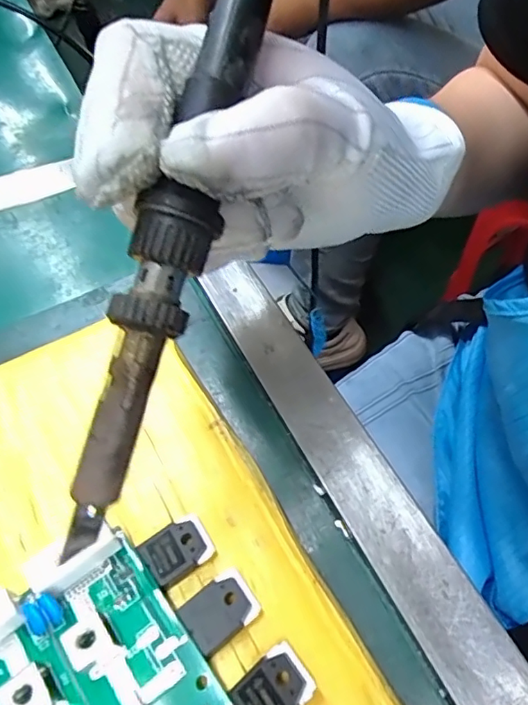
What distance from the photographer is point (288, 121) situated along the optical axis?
0.13 metres

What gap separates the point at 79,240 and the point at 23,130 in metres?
0.10

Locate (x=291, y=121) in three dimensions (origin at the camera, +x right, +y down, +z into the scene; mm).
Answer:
(8, -57, 132)

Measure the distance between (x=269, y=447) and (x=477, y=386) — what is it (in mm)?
185

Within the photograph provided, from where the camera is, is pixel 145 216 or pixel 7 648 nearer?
pixel 145 216

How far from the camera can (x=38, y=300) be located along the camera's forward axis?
0.27m

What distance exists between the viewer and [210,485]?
189 mm

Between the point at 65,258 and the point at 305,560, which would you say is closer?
the point at 305,560

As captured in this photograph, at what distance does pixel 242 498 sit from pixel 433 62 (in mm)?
479

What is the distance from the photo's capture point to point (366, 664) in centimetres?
15.1

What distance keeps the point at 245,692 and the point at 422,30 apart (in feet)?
1.82

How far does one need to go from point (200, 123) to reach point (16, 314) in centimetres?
16.2

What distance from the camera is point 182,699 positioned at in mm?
147

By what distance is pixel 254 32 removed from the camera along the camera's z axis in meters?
0.14

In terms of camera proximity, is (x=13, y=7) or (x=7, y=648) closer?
(x=7, y=648)

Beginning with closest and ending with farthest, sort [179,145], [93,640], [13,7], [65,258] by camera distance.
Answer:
[179,145], [93,640], [65,258], [13,7]

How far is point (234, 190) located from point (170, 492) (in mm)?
103

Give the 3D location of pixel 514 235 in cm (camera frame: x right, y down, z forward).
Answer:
(21.2, -9.8, 41.8)

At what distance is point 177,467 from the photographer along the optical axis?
0.635ft

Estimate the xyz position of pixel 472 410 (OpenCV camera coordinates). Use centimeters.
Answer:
(13.6, 3.7, 33.0)

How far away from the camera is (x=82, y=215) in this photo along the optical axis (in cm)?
29.5

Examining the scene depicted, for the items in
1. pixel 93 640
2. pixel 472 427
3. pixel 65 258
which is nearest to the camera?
pixel 93 640

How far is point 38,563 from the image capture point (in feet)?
0.54
